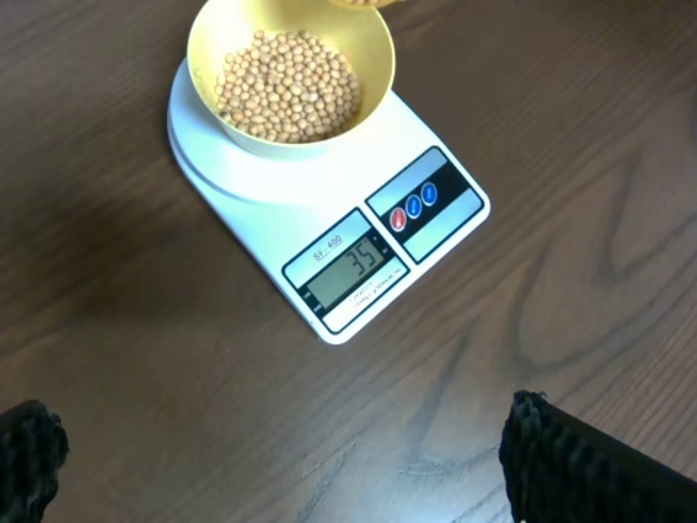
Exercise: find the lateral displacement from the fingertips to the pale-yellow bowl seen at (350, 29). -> Right 4.1 centimetres.
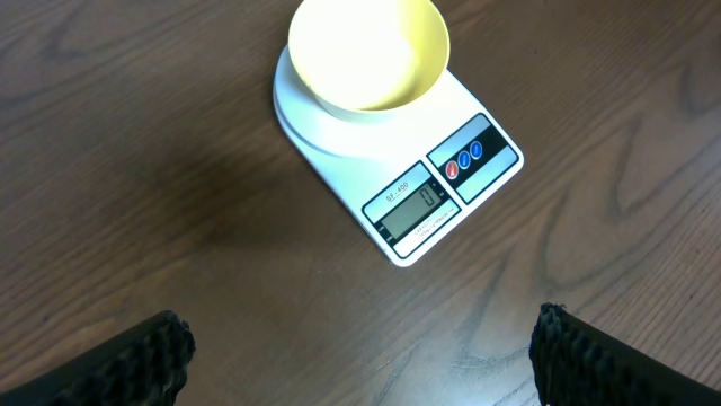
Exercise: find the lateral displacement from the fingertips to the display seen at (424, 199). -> Right 5.1 centimetres.
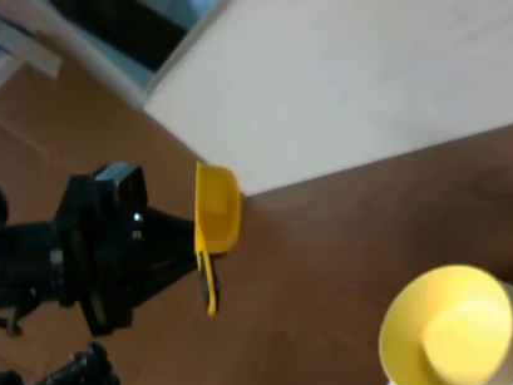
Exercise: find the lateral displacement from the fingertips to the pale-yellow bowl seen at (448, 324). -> Right 13.3 centimetres.
